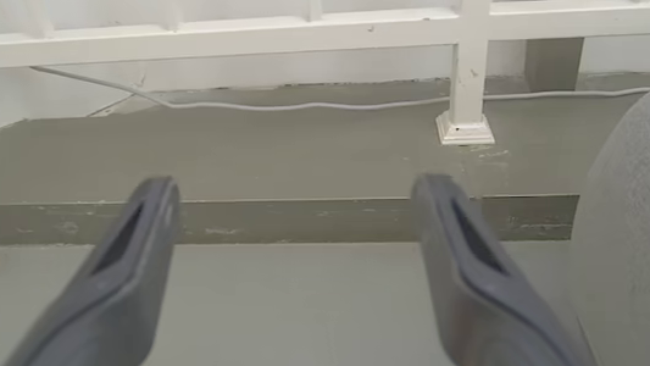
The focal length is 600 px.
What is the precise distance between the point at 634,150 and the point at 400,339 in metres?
0.323

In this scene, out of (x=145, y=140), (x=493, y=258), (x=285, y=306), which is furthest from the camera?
(x=145, y=140)

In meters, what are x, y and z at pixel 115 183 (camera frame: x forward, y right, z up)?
(0.823, -0.296, -0.001)

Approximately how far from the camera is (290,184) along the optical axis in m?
0.800

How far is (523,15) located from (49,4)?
30.18 inches

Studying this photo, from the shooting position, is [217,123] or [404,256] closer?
[404,256]

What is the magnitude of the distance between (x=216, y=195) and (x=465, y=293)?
2.362ft

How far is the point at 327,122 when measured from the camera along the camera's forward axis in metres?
0.928

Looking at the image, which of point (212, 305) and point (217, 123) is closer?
point (212, 305)

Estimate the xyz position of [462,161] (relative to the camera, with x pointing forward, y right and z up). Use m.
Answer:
(0.819, 0.183, 0.030)

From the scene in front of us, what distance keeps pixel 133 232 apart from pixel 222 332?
2.056 ft

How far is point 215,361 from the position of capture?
0.660 m

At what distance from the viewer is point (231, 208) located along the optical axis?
2.566 ft

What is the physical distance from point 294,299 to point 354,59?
1.579 feet

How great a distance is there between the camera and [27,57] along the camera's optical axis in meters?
0.812

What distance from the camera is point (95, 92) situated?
1.044 meters

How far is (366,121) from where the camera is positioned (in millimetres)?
926

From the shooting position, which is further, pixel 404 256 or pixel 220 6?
pixel 220 6

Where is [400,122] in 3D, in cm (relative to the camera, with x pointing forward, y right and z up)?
(91.2, 11.3, 9.2)

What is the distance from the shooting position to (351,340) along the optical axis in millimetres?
673

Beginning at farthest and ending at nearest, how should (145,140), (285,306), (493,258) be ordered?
(145,140)
(285,306)
(493,258)

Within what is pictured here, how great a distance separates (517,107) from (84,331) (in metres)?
0.922

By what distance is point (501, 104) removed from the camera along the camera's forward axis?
93.8cm
